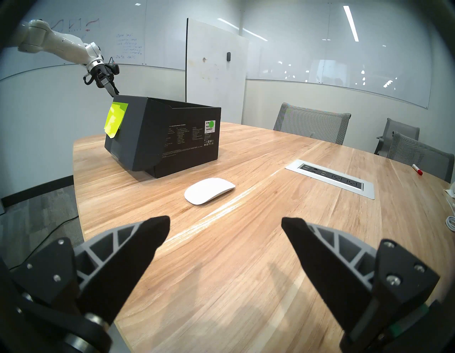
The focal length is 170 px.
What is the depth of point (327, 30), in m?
1.912
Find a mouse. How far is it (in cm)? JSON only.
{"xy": [210, 188], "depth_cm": 34.1}
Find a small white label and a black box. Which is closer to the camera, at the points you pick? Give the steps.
Small white label: pixel (209, 123), depth ~ 46.5 cm
Black box: pixel (163, 137), depth ~ 37.3 cm
Compare the depths: 37.3 < 46.5
Answer: black box
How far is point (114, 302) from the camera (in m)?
0.058
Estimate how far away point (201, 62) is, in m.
2.070
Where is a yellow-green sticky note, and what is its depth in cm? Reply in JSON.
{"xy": [116, 114], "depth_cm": 41.7}
